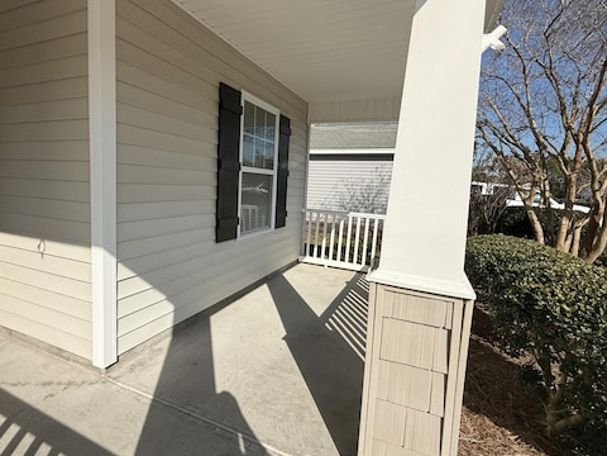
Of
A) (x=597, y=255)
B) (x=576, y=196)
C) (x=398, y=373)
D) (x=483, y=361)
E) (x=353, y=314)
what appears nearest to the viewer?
(x=398, y=373)

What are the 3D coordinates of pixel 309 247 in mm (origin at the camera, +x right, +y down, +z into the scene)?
(70, 327, 5965)

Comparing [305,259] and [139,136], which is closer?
[139,136]

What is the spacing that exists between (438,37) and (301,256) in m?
4.80

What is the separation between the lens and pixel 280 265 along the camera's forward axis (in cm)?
509

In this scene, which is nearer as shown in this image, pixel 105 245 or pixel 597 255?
pixel 105 245

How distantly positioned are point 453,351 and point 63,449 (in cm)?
183

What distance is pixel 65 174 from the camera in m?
2.06

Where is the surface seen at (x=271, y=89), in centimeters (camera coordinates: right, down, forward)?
(-42, -175, 411)

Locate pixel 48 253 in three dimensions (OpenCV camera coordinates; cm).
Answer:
(-176, 17, 219)

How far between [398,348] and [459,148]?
83cm

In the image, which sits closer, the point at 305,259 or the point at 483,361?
the point at 483,361

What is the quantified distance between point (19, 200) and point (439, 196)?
2.73 m

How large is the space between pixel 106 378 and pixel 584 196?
24.9 feet

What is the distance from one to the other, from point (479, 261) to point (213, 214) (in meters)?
2.43

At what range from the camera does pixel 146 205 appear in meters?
2.33

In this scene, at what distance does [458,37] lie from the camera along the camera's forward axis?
1.30m

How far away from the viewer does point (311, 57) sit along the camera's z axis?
356 centimetres

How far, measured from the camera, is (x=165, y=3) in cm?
230

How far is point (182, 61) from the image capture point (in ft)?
8.33

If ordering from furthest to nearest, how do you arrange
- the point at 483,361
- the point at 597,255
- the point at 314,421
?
the point at 597,255 → the point at 483,361 → the point at 314,421

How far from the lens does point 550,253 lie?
111 inches

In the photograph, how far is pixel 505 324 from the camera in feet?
7.61
